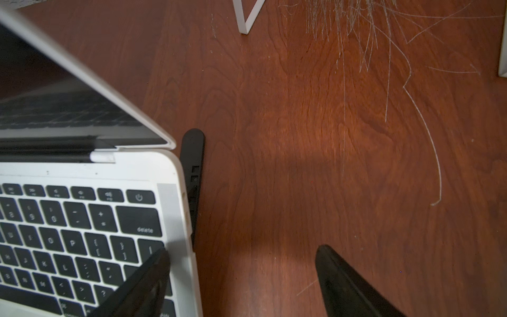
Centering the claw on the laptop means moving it 9.6 centimetres left and 1.3 centimetres up.
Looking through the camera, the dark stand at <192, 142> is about 22.5 centimetres away.
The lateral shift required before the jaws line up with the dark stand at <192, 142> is 6.7 centimetres left.
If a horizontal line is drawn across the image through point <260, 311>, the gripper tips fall above it.
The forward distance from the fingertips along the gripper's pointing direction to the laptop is 2.5 centimetres.
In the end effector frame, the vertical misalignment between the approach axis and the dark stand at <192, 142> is 0.1 centimetres up.
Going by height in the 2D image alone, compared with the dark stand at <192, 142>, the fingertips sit lower.
